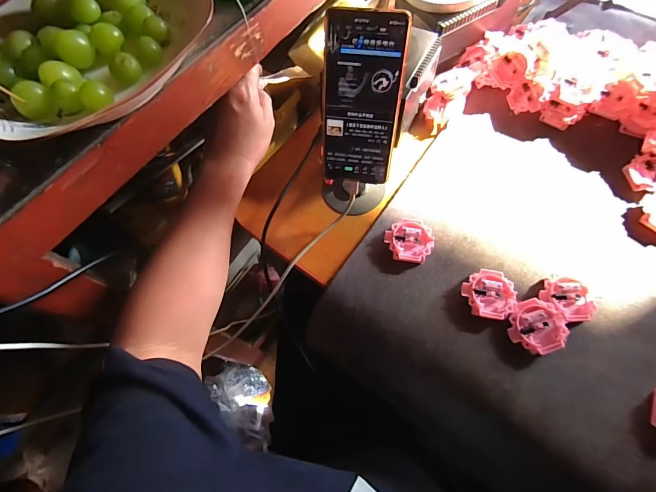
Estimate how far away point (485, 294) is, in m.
0.371
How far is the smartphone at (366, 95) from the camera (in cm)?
35.0
